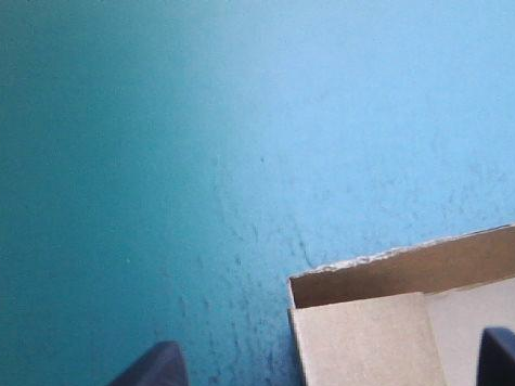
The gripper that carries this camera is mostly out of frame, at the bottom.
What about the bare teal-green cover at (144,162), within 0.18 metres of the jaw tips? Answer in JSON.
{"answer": false}
